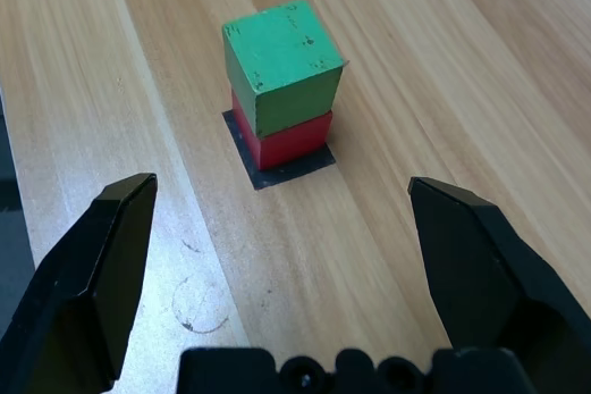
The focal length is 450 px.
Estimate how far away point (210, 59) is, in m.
0.287
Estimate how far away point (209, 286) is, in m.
0.229
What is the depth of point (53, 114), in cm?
27.1
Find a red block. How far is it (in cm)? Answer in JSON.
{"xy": [301, 140], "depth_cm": 23.9}
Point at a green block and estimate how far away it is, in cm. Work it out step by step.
Position in the image: (286, 64)
Opposite edges: (265, 10), (305, 120)
Size in the image = √((305 - 265)² + (120 - 10)²) = 117 px
Real size ≈ 5.4 cm
Depth = focal length · real size / size in the image = 450 · 5.4 / 117 = 20.8 cm
